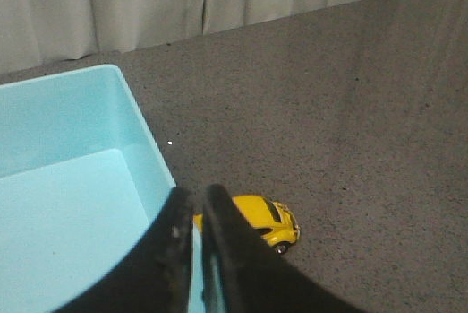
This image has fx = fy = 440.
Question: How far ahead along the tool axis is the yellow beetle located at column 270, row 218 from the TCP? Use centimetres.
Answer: Close to 21.8 centimetres.

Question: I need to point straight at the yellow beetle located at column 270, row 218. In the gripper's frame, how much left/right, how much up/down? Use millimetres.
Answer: Shift 66 millimetres right and 140 millimetres down.

